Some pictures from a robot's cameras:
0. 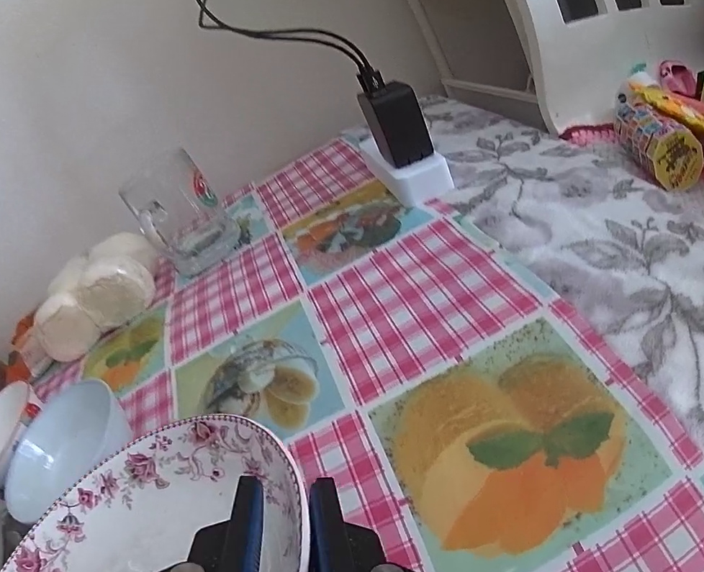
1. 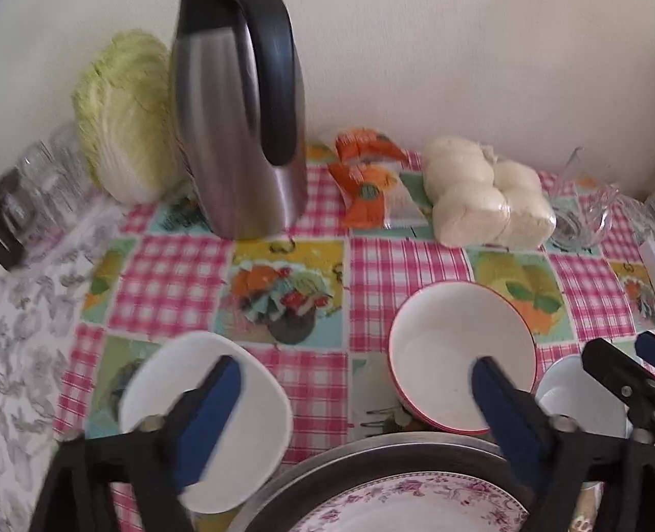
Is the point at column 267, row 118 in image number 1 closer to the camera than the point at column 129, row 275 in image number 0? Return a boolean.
true

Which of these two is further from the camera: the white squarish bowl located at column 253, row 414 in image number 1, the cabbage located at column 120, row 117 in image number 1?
the cabbage

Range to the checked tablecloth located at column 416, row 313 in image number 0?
~0.276 metres

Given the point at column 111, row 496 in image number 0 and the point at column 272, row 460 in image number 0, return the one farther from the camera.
the point at column 111, row 496 in image number 0

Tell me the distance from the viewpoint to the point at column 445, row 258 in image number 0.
~0.306 metres

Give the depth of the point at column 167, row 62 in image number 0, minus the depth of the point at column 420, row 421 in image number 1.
0.285 metres

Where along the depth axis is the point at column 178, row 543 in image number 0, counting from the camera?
~0.150 metres

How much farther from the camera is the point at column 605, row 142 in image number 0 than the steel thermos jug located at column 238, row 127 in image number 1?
0.125 metres

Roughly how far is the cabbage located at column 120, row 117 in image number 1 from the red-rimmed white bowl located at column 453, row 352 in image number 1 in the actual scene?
~0.386 metres

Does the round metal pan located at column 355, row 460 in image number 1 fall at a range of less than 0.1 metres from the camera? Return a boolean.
false

